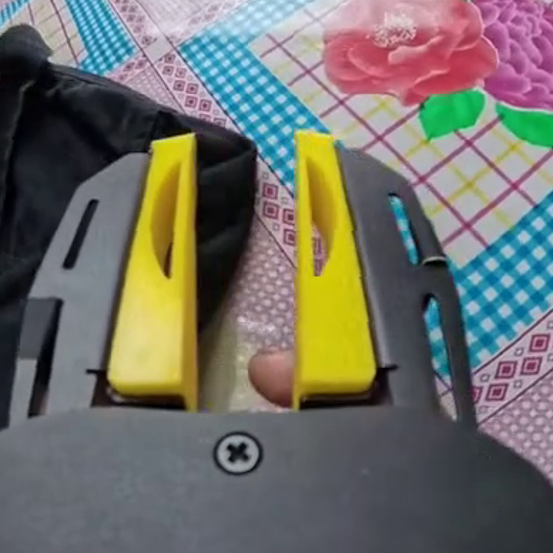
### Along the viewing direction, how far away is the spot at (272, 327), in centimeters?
Roughly 21.1 centimeters.

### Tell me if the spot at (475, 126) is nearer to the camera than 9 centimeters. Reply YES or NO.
NO

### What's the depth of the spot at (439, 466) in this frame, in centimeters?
5.3 centimeters, roughly.

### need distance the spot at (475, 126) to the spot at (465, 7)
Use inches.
Straight line: 3.5 inches.

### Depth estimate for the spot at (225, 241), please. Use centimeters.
20.7 centimeters, roughly.

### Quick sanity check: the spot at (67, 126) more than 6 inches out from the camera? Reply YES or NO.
YES

